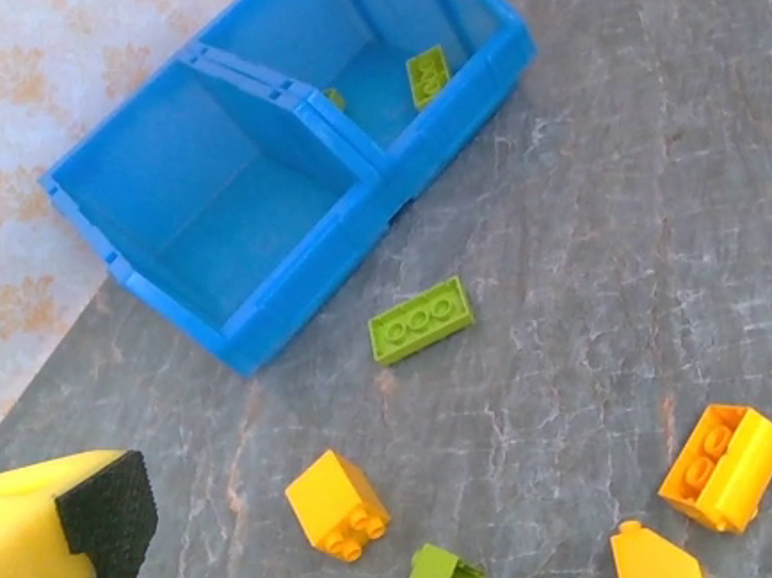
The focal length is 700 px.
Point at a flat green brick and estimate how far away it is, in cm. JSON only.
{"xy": [418, 321], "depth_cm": 42.8}
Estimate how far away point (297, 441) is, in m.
0.421
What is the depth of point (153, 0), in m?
0.646
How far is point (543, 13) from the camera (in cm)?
58.9
